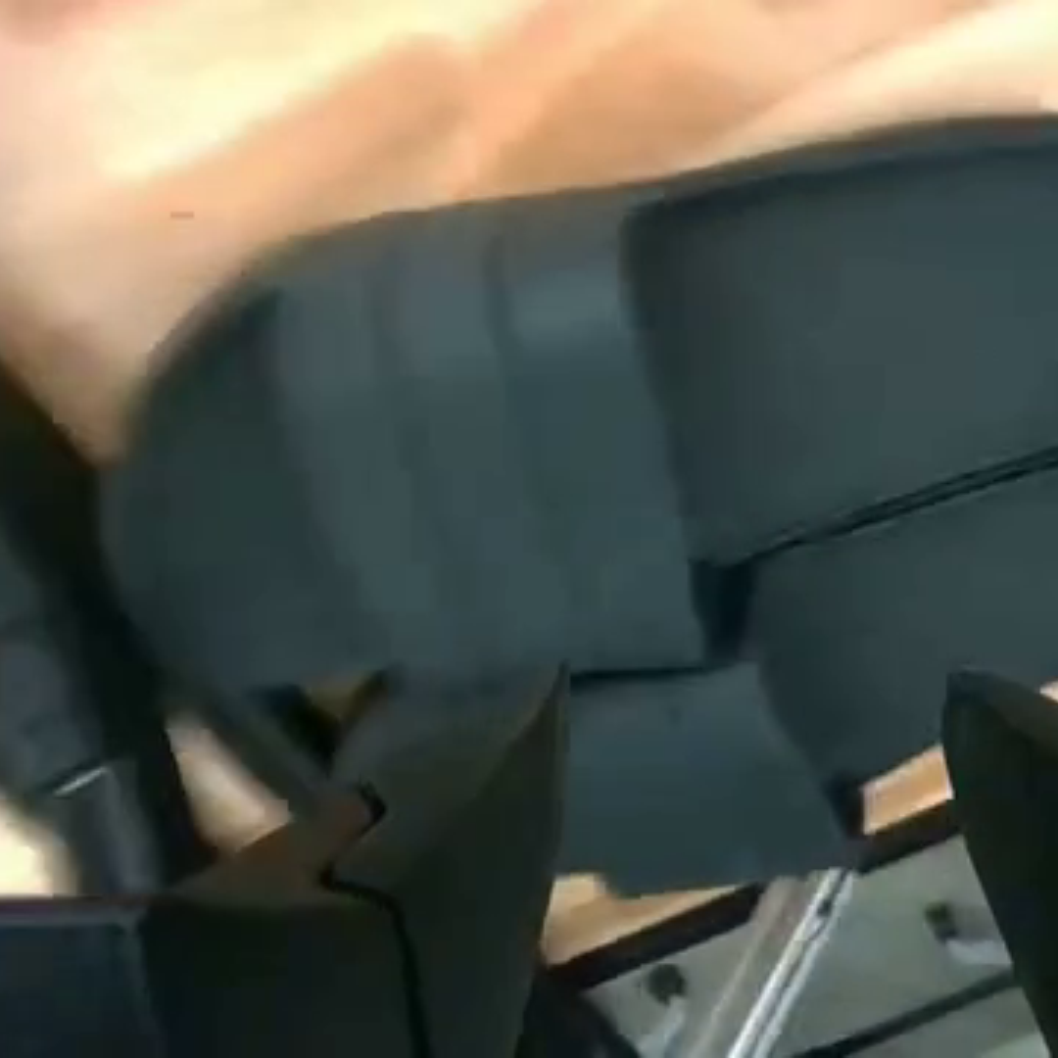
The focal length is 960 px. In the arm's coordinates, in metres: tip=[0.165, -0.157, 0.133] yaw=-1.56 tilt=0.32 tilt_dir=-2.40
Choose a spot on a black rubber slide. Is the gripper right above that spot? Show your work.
Black rubber slide: at (530, 401)
Spot straight below the gripper: (617, 368)
Error right in the image ≈ -0.017 m
Error up in the image ≈ -0.006 m
Image right, in the arm's axes = (cos(yaw), sin(yaw)) = (cos(-1.56), sin(-1.56)) = (0.011, -1.000)
Image up, in the arm's axes = (-sin(yaw), cos(yaw)) = (1.000, 0.011)
Move = error right · image right + error up · image up = -0.017 · (0.011, -1.000) + (-0.006) · (1.000, 0.011) = (-0.006, 0.017) m
Goal = tip + move = (0.165, -0.157) + (-0.006, 0.017) = (0.159, -0.140) m
Length of the move = √((-0.006)² + 0.017²) = 0.018 m
Lined up (within 0.02 m)? 0.018 < 0.02, so yes
